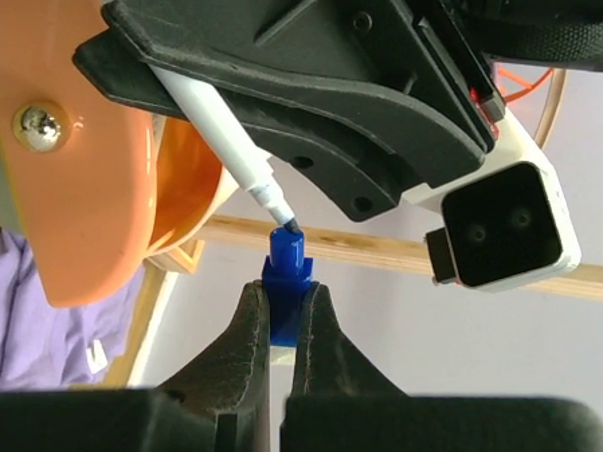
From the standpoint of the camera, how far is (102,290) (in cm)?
27.2

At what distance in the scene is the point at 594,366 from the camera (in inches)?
24.48

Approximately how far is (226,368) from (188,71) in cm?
6.6

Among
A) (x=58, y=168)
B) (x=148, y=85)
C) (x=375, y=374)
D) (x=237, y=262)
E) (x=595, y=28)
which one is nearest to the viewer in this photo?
(x=375, y=374)

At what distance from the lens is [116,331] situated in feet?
1.951

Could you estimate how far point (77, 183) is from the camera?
242 millimetres

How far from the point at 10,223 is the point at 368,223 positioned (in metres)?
0.486

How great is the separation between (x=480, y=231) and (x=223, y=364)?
0.465 ft

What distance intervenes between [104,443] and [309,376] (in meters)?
0.055

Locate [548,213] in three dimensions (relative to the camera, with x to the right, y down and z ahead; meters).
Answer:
(0.090, -0.004, 0.189)

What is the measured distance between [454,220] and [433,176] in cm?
3.8

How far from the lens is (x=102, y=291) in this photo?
273 millimetres

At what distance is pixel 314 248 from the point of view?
1.768 feet

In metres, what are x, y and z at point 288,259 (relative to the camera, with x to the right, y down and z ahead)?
(-0.003, 0.009, 0.135)

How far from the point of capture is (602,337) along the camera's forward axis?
0.634 meters

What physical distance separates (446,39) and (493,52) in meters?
0.068

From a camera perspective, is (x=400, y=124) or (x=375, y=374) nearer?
(x=375, y=374)

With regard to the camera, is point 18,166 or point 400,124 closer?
point 400,124

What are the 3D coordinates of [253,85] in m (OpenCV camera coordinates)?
(-0.012, -0.035, 0.130)

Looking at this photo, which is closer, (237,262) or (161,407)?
(161,407)

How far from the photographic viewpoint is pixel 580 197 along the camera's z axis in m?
0.710

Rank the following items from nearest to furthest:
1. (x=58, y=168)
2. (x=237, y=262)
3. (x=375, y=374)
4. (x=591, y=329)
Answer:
(x=375, y=374), (x=58, y=168), (x=591, y=329), (x=237, y=262)

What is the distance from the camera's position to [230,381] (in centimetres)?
8.3
